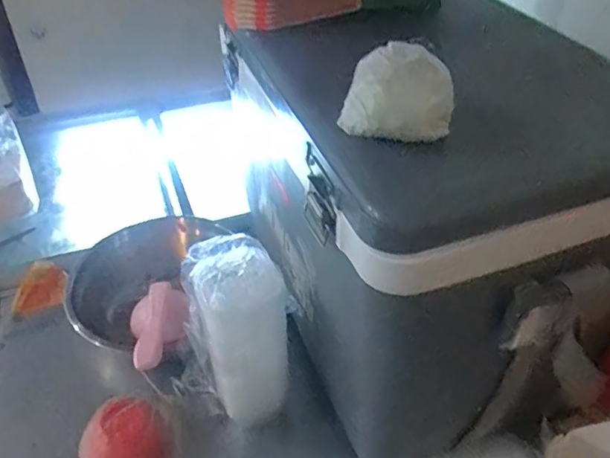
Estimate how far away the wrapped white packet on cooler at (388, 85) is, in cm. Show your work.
Opposite edges: (341, 108), (454, 108)
True span: about 8.5 cm
Apparent span = 454 - 341 = 113 px
Focal length: about 570 px
Distance = focal length * true span / apparent span = 570 * 8.5 / 113 = 42.9 cm
